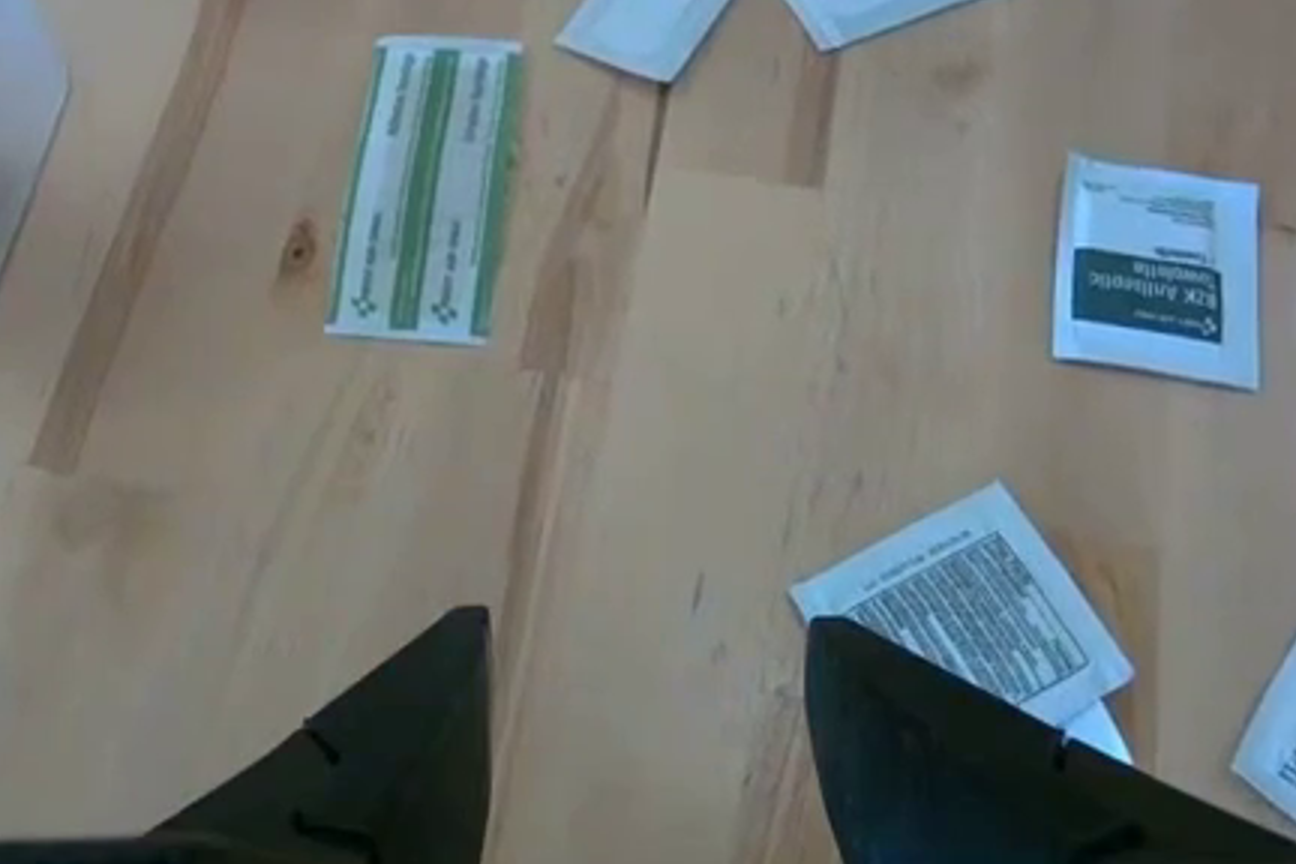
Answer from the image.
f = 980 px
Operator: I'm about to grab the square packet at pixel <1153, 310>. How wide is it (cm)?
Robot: 5.0 cm wide.
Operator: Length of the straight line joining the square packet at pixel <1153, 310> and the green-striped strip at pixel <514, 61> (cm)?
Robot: ~17.5 cm
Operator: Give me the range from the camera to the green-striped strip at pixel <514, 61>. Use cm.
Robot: Somewhere near 26.0 cm.
